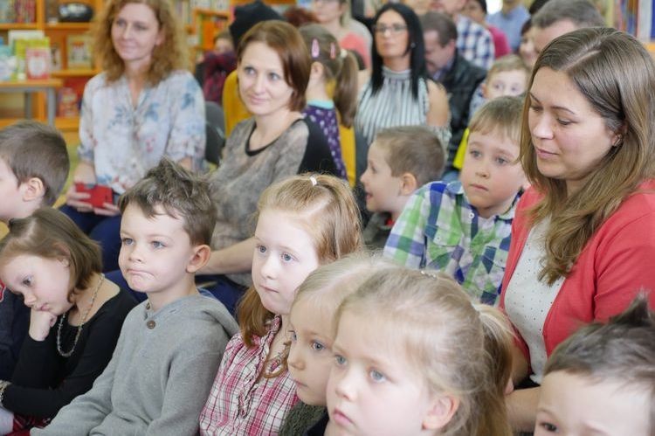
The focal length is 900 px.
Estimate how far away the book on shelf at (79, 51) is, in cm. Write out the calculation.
Edges: (79, 34), (79, 69)
Real size ≈ 34.2 cm
Size in the image = 69 - 34 = 35 px
Distance from the camera = focal length × real size / size in the image = 900 × 34.2 / 35 = 879.4 cm
